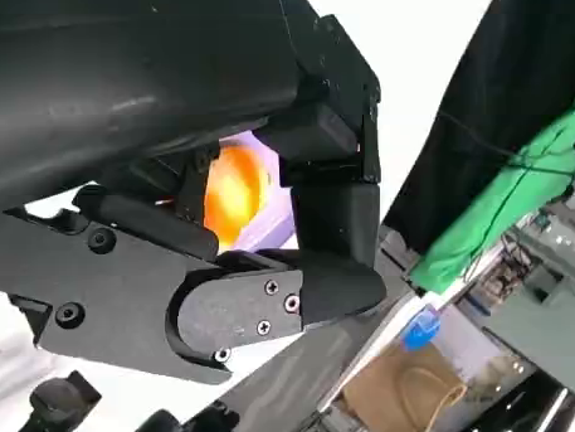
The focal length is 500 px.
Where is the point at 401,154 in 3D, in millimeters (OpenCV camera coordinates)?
(141, -76, 609)

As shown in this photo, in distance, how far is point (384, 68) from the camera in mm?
432

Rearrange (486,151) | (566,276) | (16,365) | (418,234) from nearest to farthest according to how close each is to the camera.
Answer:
(16,365), (486,151), (418,234), (566,276)

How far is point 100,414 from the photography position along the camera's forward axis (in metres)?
0.485

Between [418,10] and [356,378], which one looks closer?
[418,10]

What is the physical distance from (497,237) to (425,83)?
619 millimetres

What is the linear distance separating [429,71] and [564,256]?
113.0 cm

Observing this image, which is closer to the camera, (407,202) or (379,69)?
(379,69)

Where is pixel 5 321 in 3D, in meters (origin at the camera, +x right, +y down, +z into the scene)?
(-0.166, 0.063, 0.293)

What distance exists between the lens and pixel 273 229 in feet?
1.469

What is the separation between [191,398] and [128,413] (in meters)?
0.140

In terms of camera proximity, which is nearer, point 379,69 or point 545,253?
point 379,69

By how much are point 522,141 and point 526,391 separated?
4.796 m

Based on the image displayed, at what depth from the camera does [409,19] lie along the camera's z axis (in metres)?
0.409

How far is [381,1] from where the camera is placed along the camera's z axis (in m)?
0.362

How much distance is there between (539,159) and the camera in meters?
0.780

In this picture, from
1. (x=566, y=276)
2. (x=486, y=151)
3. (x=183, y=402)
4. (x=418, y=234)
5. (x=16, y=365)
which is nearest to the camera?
(x=16, y=365)

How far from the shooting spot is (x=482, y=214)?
850 mm

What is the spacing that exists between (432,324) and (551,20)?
35.11 inches

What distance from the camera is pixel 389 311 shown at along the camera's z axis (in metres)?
1.111

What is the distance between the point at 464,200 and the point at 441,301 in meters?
0.711

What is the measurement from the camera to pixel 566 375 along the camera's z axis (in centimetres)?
110.6

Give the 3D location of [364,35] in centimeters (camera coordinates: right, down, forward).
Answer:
(5.8, -13.5, 37.5)
